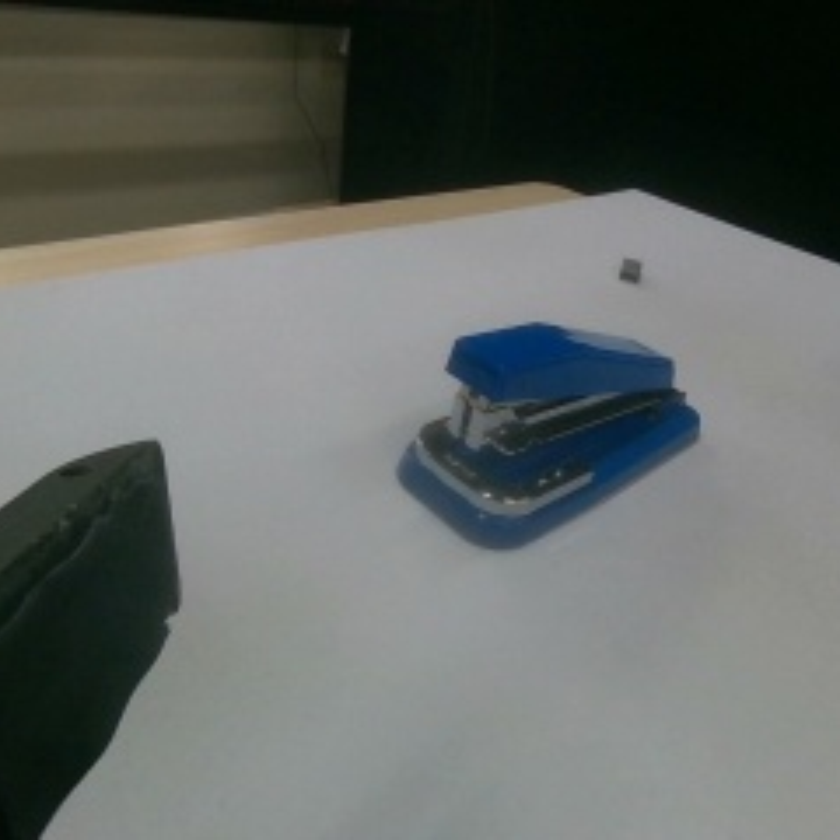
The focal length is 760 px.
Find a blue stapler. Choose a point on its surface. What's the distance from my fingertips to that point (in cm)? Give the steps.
Where the fingertips would meet: pixel (516, 470), depth ≈ 11.4 cm
Blue stapler: pixel (572, 418), depth ≈ 27.6 cm
Ahead = object depth − fingertip depth = 27.6 − 11.4 = 16.2 cm
Right of the fingertips ≈ 3.4 cm
Down from the fingertips ≈ -0.8 cm
Straight-line distance = √(ahead² + right² + down²) = √(16.2² + 3.4² + (-0.8)²) = 16.6 cm
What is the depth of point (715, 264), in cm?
54.0
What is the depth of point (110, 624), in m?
0.07
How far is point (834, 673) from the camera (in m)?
0.22
